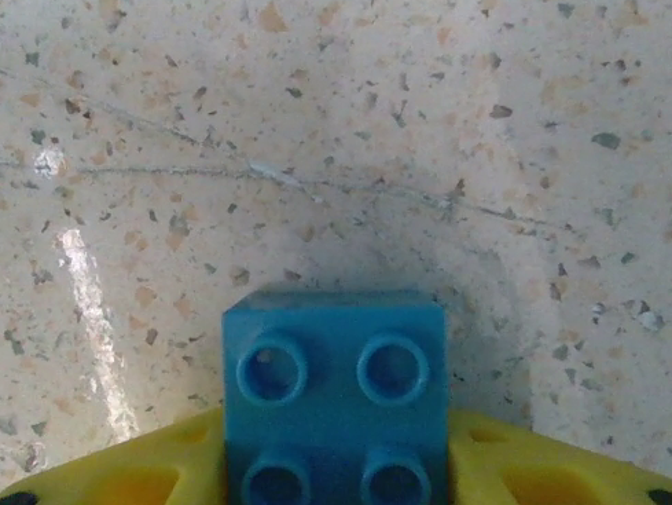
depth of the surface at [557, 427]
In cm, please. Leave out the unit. 9.5
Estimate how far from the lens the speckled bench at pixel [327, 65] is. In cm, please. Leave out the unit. 9.3
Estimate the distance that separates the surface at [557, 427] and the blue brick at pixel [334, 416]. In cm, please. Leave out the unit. 4.4
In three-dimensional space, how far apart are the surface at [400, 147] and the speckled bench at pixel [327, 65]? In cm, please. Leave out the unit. 1.9
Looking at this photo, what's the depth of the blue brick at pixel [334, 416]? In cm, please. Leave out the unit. 7.5
